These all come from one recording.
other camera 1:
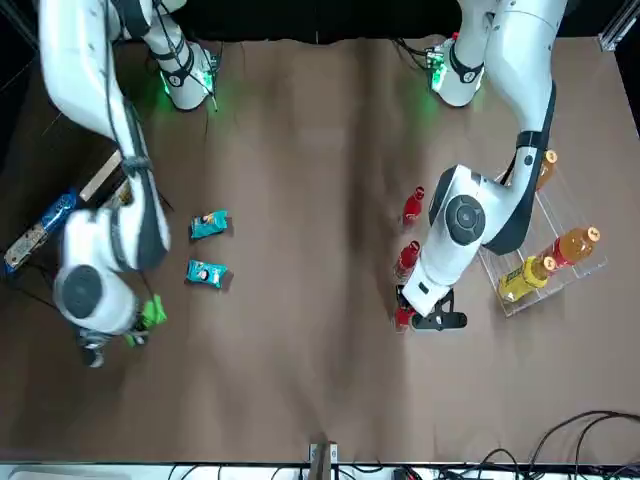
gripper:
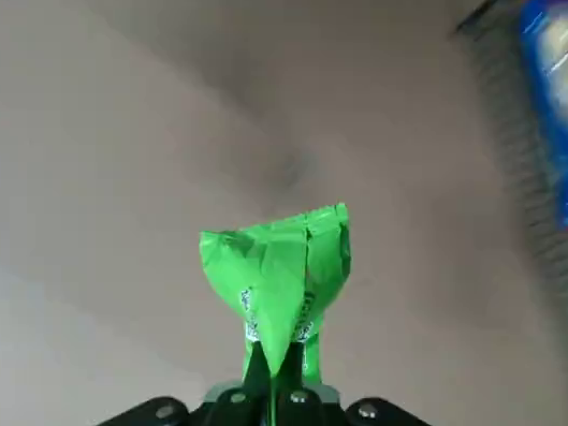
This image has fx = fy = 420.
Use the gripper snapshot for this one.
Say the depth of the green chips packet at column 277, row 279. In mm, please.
141 mm.
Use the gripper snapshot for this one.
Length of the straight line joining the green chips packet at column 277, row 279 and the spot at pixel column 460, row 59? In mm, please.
315 mm.
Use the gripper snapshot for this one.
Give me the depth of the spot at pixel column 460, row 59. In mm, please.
361 mm.
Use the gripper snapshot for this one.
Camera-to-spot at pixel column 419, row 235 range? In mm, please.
343 mm.
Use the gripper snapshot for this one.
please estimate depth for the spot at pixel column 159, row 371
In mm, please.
304 mm.
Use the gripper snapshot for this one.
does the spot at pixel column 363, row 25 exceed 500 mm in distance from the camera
No.
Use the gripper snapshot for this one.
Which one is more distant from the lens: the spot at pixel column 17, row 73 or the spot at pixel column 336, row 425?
The spot at pixel column 17, row 73.
